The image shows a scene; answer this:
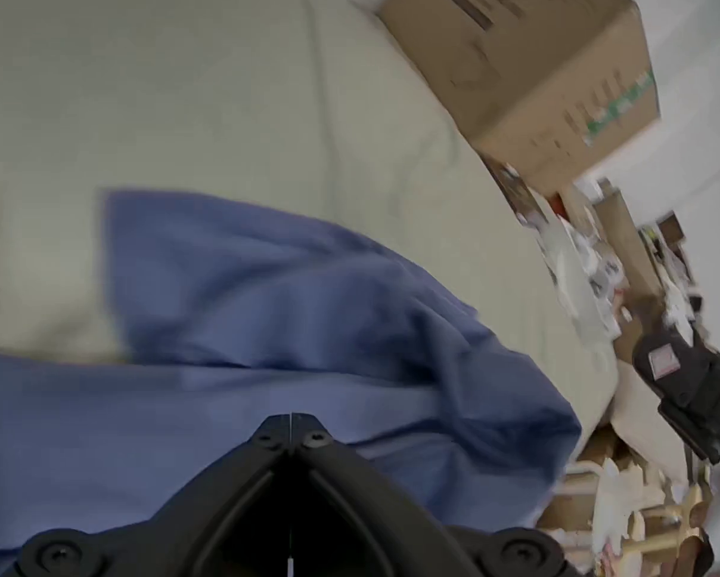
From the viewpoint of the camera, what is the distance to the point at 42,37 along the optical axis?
5.94 inches

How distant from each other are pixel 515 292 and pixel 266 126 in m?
0.401

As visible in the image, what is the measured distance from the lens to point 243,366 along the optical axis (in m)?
0.184

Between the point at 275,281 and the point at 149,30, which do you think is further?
the point at 149,30

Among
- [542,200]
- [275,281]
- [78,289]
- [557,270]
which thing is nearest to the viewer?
[78,289]

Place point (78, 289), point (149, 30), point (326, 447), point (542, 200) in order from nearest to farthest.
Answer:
point (326, 447), point (78, 289), point (149, 30), point (542, 200)

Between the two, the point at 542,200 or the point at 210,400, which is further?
the point at 542,200

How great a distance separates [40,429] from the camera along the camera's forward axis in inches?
3.84

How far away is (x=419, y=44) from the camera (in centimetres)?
72.6

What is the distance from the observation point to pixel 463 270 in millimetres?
392

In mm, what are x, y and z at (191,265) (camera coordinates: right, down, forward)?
(-100, -14, 184)

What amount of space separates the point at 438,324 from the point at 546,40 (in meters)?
0.646

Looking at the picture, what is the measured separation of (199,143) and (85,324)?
0.161m

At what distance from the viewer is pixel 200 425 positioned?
149 millimetres

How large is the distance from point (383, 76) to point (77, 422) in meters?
0.623

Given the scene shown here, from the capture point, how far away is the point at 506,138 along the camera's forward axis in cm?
65.8

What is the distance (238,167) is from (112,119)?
0.350ft

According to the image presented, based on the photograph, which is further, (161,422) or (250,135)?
(250,135)

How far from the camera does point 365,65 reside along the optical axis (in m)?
0.494

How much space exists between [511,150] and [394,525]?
2.661 feet

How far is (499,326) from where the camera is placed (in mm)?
400

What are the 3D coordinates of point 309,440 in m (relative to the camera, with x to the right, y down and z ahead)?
(-0.013, 0.043, 0.088)

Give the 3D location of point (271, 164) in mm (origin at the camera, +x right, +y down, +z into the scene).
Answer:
(-71, -103, 262)
